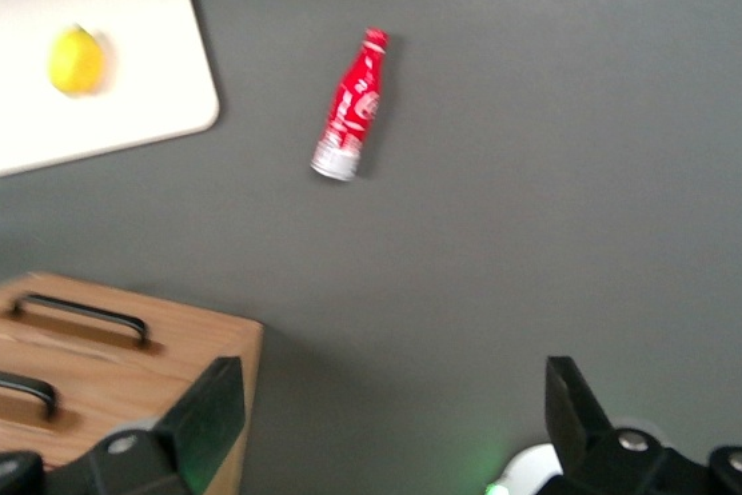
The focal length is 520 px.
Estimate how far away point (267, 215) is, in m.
0.70
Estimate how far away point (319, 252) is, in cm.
70.1
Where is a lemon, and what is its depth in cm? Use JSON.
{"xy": [75, 68], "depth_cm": 63.5}
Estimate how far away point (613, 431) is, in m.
0.10
